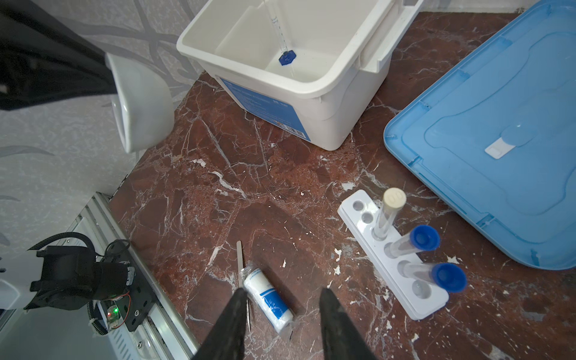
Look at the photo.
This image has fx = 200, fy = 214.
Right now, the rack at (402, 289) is 20 cm from the gripper tips.
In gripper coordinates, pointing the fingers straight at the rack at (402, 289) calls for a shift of 14 cm to the right and 11 cm down.
